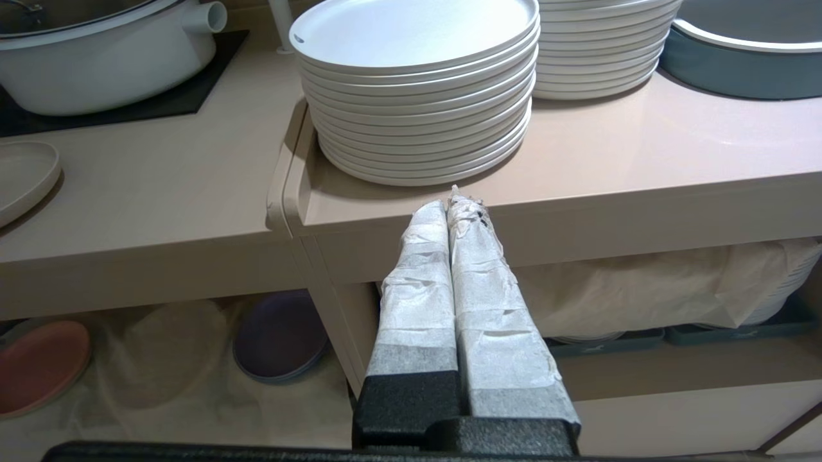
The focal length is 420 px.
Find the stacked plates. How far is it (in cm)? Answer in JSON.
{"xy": [417, 83], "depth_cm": 32.8}
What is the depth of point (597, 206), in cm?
39.5
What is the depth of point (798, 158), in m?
0.39
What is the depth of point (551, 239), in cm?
42.1
